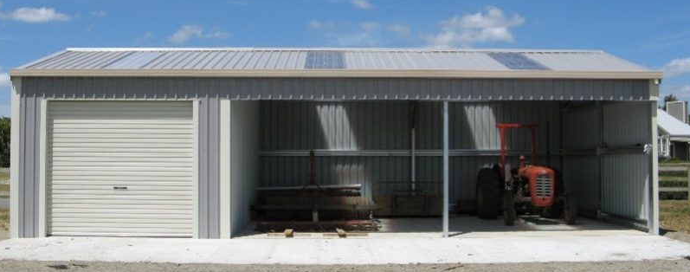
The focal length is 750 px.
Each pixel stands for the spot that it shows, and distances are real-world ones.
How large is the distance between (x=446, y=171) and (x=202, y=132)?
3.72m

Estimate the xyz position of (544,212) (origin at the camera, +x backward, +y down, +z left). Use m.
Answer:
(-14.56, 1.49, -3.90)

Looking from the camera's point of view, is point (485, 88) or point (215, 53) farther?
point (215, 53)

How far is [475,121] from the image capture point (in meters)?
15.7

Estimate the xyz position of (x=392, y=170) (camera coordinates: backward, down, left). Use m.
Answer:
(-15.54, 0.71, -0.99)

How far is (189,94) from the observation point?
11117 mm

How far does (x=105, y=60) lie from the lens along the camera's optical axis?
488 inches

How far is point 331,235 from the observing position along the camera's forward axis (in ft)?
38.2

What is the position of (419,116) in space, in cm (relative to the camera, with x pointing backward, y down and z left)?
(-1571, -41, -157)

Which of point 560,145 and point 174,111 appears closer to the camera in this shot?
point 174,111

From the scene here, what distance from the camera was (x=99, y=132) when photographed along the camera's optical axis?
37.3 feet

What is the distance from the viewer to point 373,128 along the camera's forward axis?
1558cm

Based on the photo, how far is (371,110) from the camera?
15622 mm

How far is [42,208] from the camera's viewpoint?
11155 millimetres

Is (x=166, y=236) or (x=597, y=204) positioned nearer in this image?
(x=166, y=236)

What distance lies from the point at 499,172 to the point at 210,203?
5839 mm

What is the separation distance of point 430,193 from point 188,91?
6166 mm

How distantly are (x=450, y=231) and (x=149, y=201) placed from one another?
4.83 metres

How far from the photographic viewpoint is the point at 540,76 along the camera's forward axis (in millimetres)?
11157

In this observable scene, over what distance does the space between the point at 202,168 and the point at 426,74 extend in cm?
362

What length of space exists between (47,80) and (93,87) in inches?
27.6
